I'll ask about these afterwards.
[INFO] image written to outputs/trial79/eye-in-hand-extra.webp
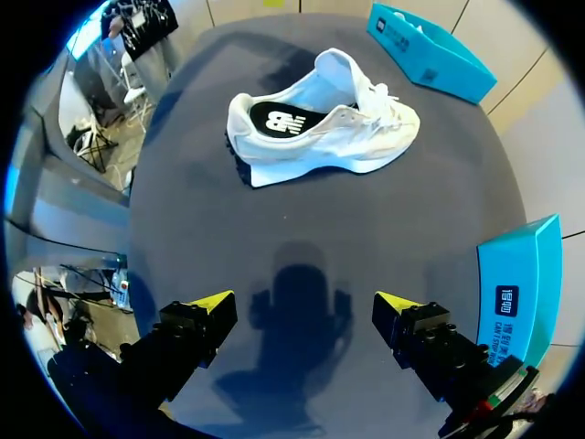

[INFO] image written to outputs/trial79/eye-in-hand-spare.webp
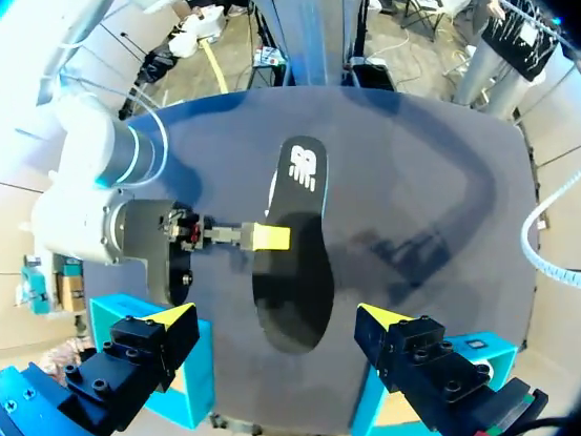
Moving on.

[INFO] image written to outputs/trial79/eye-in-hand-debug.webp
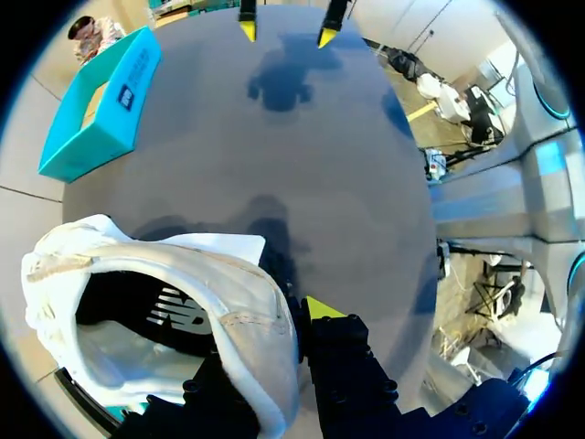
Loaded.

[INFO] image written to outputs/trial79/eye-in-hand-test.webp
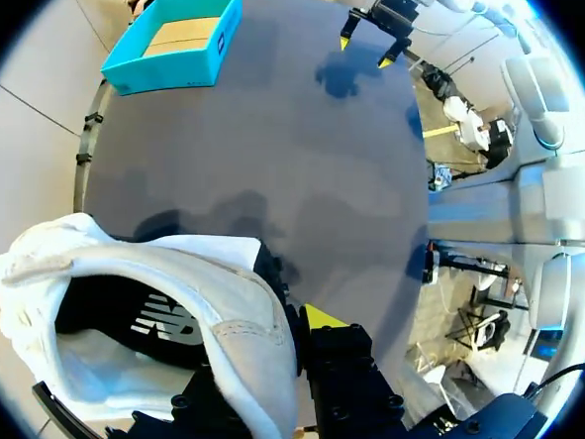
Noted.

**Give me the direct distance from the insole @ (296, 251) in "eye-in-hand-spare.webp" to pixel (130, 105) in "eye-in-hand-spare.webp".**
252.3 cm

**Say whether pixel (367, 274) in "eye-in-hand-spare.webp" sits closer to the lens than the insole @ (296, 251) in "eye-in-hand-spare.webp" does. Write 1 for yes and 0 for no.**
0

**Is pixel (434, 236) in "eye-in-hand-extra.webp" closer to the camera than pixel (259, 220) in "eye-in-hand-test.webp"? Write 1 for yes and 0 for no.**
1

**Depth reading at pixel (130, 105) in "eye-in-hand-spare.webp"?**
166.7 cm

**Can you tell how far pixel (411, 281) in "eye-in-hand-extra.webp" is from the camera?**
24.1 cm

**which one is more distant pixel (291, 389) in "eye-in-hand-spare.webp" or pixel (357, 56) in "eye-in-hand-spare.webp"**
Pixel (357, 56) in "eye-in-hand-spare.webp"

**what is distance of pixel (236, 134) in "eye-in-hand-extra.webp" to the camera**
18.1 cm

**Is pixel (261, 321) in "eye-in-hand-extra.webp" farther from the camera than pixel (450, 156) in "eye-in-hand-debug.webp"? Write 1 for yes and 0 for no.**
0

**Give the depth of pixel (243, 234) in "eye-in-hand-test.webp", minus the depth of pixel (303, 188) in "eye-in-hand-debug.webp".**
10.8 cm

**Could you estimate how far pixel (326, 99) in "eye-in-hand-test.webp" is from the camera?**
48.9 cm

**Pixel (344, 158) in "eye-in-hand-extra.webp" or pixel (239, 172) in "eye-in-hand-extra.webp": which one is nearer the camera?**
Pixel (344, 158) in "eye-in-hand-extra.webp"

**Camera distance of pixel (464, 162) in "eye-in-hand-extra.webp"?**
28.6 cm

